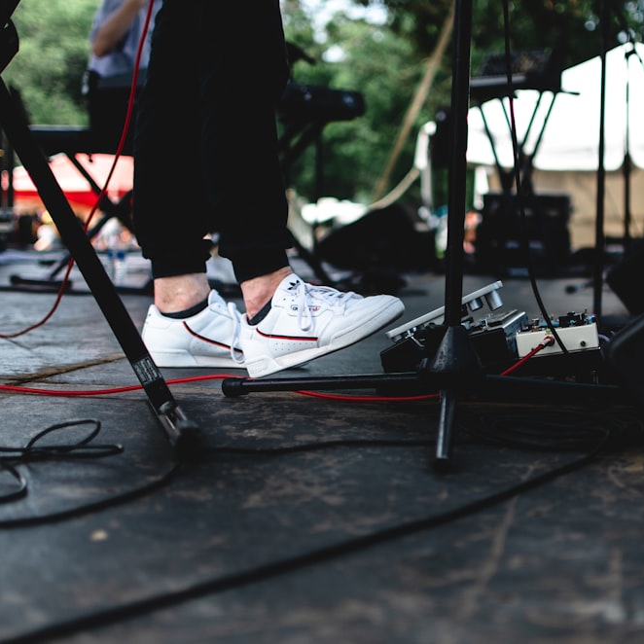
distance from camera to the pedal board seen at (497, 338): 262.3 centimetres
